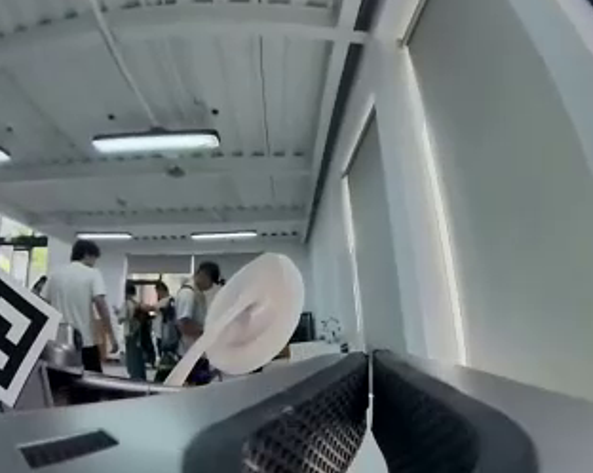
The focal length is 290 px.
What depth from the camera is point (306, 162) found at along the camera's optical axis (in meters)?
3.48

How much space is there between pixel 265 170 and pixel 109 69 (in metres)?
1.95

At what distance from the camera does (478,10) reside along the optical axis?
78.8 centimetres

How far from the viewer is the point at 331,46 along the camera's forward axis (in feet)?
5.89

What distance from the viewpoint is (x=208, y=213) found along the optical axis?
450.5cm

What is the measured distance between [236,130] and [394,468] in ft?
10.57

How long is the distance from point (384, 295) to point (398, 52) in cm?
172.8

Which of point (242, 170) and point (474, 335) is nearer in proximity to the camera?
point (474, 335)

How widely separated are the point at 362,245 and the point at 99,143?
2676 mm

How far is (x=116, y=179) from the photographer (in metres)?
3.53

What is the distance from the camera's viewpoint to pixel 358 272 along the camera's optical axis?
2914mm

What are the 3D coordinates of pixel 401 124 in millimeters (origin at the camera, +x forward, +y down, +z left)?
(1339, -580, -528)

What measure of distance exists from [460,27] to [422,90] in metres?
0.42

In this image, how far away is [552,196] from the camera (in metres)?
0.60

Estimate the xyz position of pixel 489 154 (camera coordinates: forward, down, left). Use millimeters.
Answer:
(863, -294, -691)

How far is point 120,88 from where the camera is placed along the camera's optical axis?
2386mm

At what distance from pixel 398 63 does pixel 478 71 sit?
71.3cm

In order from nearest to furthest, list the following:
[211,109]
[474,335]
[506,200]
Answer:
[506,200]
[474,335]
[211,109]

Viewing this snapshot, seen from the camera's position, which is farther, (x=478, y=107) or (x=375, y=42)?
(x=375, y=42)

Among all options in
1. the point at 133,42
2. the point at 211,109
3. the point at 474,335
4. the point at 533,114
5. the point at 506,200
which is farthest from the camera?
the point at 211,109

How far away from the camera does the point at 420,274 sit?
1153 millimetres

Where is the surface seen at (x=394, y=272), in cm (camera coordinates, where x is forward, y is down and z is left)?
(193.1, 26.2, -67.4)

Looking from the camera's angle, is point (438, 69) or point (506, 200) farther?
point (438, 69)
